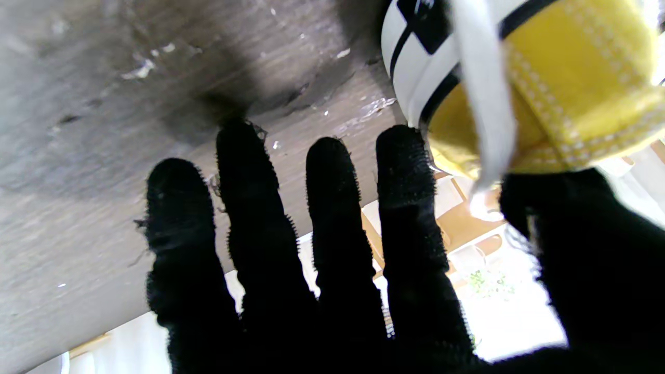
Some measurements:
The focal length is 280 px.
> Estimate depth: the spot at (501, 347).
38.0 centimetres.
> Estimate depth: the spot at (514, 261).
39.9 centimetres.
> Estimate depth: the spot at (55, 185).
8.9 centimetres.
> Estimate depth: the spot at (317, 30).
8.4 centimetres.
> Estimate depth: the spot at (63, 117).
6.9 centimetres.
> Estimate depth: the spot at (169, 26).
6.2 centimetres.
